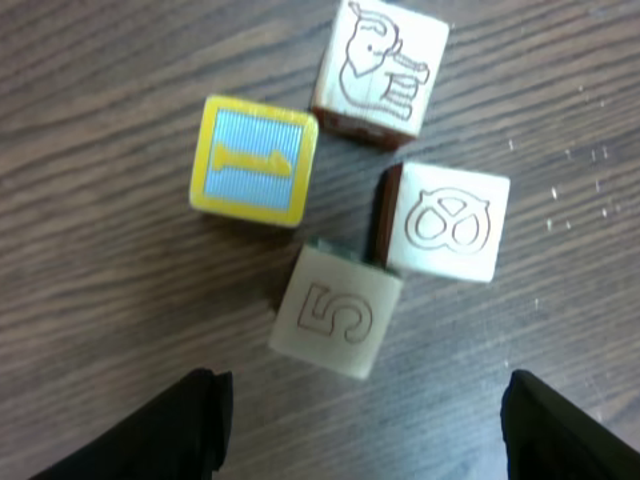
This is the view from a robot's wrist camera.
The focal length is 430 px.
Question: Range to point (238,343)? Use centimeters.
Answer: 14.9

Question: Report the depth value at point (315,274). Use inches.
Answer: 4.6

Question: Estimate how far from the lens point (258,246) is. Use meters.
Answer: 0.146

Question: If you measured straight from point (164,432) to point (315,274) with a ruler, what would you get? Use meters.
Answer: 0.056

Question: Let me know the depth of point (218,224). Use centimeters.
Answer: 14.5

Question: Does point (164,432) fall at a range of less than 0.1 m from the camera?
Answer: Yes

